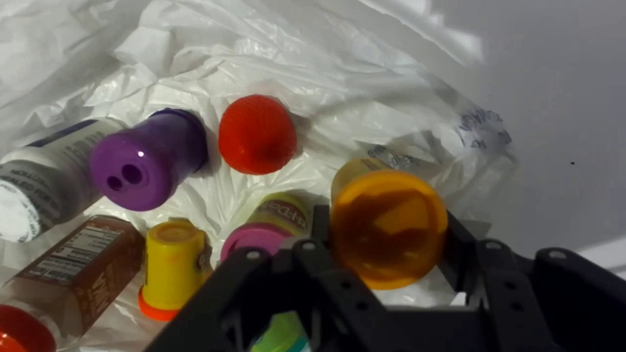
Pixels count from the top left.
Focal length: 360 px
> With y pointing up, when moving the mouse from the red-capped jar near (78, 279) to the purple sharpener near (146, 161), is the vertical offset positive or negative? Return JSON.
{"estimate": "positive"}
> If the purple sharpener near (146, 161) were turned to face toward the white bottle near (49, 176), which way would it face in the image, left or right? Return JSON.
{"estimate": "left"}
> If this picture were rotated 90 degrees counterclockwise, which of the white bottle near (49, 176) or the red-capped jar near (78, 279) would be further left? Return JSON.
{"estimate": "the white bottle"}
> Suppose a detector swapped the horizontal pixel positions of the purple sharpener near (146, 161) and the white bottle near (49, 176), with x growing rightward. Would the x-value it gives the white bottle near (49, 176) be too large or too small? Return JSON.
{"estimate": "too large"}
